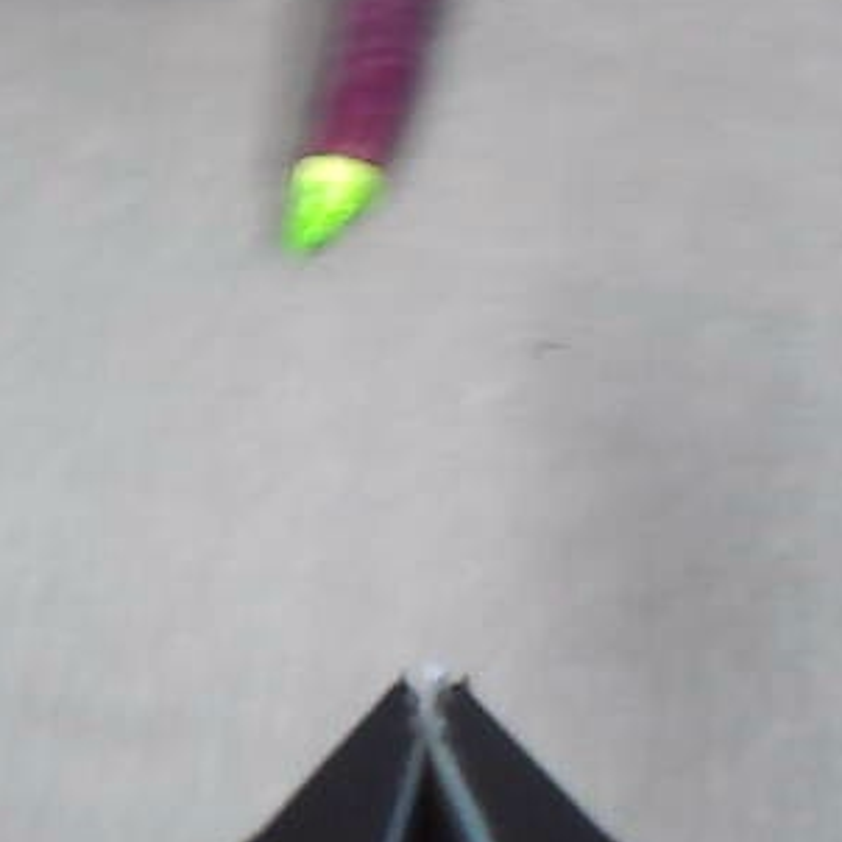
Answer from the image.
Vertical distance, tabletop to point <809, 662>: 0.0 cm
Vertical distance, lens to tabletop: 39.0 cm
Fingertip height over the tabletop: 25.9 cm
